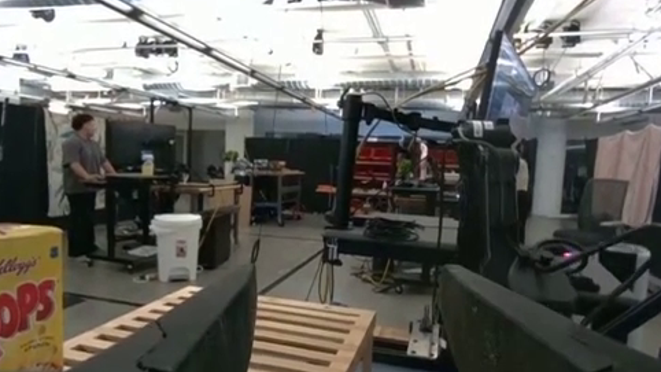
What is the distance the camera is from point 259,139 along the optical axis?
544.6 cm

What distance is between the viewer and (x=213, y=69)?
5.213 metres

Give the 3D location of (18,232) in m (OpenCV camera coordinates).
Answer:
(-0.183, 0.027, 0.249)

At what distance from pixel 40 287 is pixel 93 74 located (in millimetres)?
5587

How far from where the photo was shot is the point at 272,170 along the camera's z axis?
5466mm

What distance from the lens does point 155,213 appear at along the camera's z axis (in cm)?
459.8

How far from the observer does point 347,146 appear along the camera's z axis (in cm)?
131.4

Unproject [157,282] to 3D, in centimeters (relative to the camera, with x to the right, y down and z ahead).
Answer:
(-156.6, 86.5, 388.8)

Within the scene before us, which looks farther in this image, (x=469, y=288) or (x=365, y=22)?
(x=365, y=22)

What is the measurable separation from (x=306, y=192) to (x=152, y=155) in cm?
192.8

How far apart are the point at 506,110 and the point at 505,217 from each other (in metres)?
0.709

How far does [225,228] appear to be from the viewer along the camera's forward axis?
455.0 cm

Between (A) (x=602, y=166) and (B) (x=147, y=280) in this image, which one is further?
(A) (x=602, y=166)

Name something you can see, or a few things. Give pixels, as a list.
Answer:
- person (80, 181)

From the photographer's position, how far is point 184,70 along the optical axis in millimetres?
5188

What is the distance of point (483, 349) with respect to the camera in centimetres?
8.4

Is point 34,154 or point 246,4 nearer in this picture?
point 246,4

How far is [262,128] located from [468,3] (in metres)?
2.641
